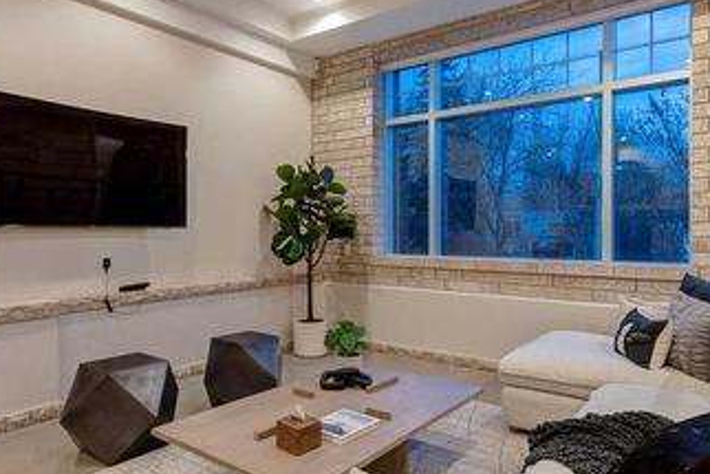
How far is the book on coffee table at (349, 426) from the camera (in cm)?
207.2
